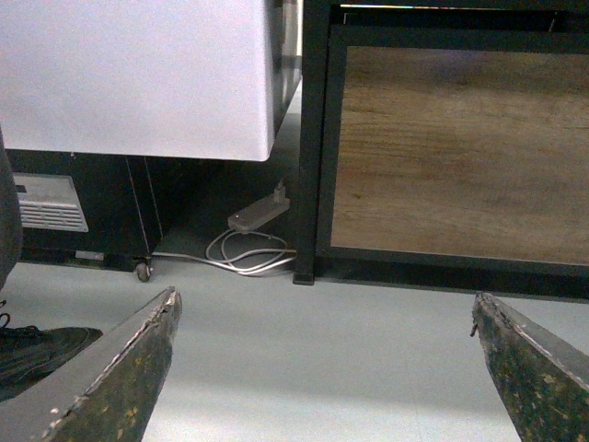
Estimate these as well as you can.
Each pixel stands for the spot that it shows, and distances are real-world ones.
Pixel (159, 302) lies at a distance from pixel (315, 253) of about 748 mm.
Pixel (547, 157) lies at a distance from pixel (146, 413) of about 788 mm.
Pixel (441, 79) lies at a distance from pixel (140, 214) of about 687 mm.
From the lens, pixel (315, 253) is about 830 mm away.
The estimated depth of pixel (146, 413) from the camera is 83 mm.
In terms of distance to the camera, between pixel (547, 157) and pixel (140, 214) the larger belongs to pixel (140, 214).
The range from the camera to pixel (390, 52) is 604 mm.
